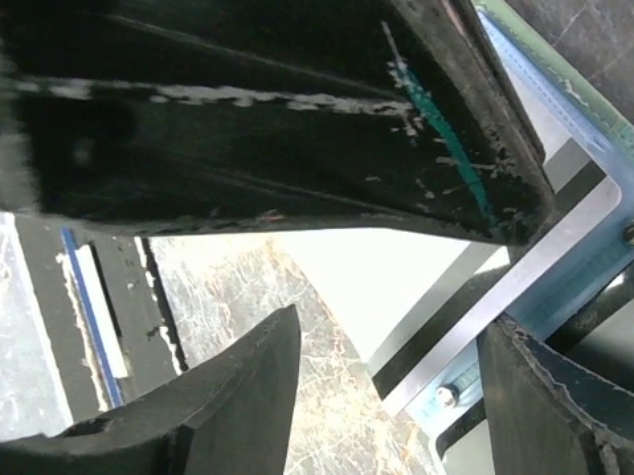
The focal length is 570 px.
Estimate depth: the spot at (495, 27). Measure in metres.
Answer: 0.138 metres
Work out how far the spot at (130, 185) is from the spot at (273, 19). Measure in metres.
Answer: 0.032 metres
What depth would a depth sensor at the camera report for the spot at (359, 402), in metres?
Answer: 0.193 metres
